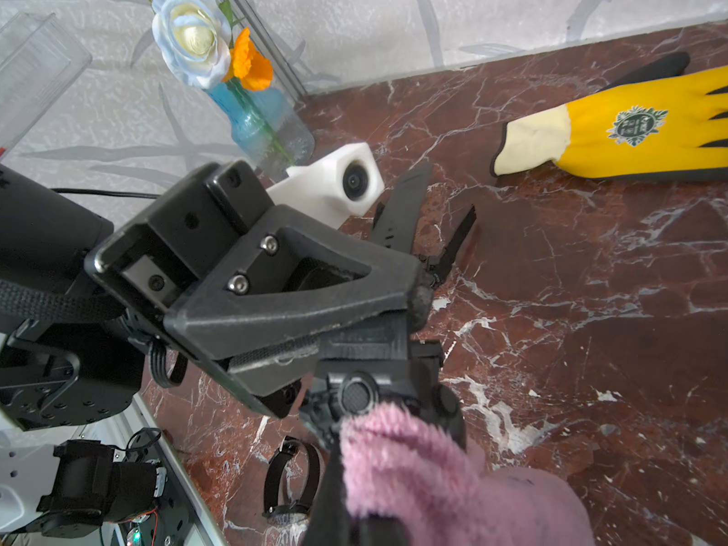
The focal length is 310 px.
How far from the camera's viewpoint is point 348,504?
0.214 feet

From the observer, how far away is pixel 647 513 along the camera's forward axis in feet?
0.703

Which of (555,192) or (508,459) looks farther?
(555,192)

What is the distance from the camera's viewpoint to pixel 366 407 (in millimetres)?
83

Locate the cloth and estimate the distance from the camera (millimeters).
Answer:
(421,472), 73 millimeters

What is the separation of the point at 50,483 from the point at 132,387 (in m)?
0.259

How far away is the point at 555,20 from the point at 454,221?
0.306m

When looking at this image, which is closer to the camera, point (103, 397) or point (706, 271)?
point (103, 397)

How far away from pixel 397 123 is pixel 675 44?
0.334 m

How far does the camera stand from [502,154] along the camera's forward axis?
371 mm

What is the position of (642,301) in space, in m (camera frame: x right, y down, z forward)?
(0.232, 0.022, 0.266)

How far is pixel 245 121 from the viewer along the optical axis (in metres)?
0.539

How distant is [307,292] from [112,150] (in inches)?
26.85

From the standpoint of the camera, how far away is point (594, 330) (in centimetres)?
27.3

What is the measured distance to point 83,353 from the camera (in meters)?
0.169

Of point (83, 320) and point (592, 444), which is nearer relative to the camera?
point (83, 320)

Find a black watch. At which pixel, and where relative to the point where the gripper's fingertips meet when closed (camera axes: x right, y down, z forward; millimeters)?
[274, 483], offset (-96, 167, 240)

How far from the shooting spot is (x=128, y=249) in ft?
0.347

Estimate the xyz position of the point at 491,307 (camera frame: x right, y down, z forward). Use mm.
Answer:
(131, 33, 322)
